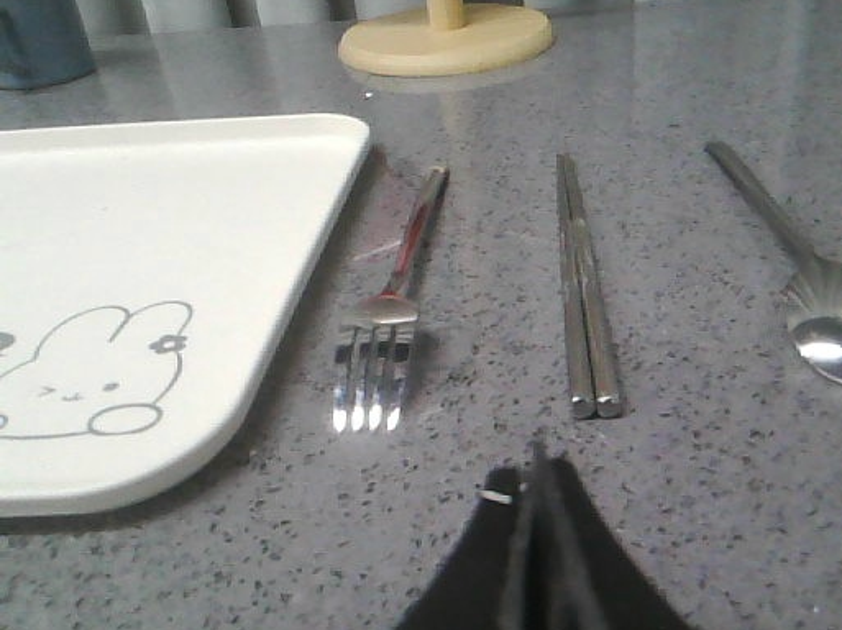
1. How far am I from the spoon near (819,286), measured at the fingertips (cm)? No need to be exact.
roughly 18 cm
2. Checking alignment with the fork near (391,299): does the arm go left or right?
left
3. How far must the end effector move forward until its tips are level with the fork near (391,299) (cm)? No need to be exact.
roughly 14 cm
